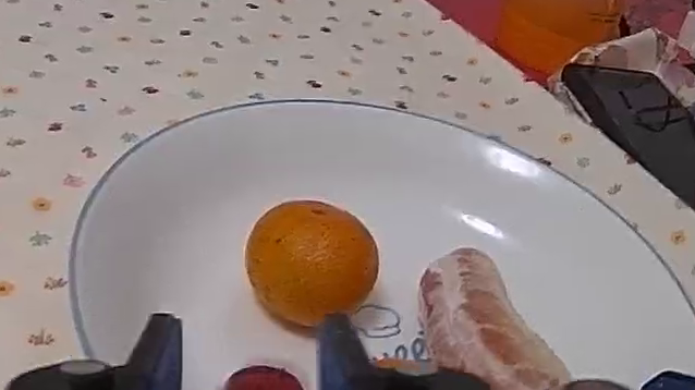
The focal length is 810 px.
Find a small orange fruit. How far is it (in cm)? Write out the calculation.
Location: (308, 252)
Opposite edges: (251, 282), (370, 235)
Size in pixels = √((370 - 251)² + (282 - 235)²) = 128 px
Real size ≈ 4.0 cm
Distance = focal length · real size / size in pixels = 810 · 4.0 / 128 = 25.3 cm
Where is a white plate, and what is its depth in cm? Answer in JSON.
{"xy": [163, 228], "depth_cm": 26.5}
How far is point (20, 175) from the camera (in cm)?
31.1
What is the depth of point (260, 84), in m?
0.41
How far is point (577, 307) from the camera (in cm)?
27.6
